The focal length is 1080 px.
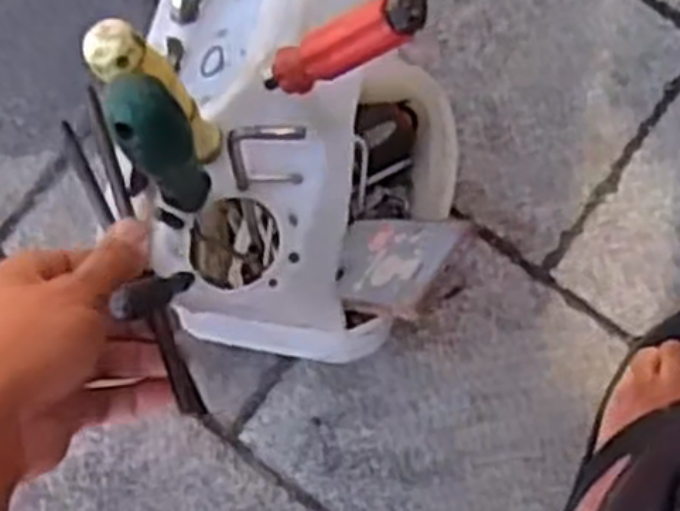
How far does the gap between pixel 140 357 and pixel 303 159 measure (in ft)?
0.449

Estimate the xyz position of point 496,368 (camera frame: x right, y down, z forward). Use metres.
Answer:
(0.124, 0.089, 0.861)

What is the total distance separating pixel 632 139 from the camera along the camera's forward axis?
0.897m

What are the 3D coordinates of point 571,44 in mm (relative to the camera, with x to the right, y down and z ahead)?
(196, -179, 911)

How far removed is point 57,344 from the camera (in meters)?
0.485

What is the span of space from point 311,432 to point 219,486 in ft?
0.266

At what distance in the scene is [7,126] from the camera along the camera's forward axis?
0.892 metres

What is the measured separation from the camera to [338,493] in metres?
0.840

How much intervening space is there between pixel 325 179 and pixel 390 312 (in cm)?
18.1

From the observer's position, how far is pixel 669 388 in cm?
82.0

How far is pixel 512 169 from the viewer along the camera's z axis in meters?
0.888

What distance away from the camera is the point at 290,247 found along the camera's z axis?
54.7cm

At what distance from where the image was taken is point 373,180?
85.7 centimetres

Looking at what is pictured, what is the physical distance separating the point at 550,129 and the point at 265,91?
0.408 m

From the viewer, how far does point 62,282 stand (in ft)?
1.682

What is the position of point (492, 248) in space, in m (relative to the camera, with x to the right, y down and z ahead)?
(0.123, -0.006, 0.878)
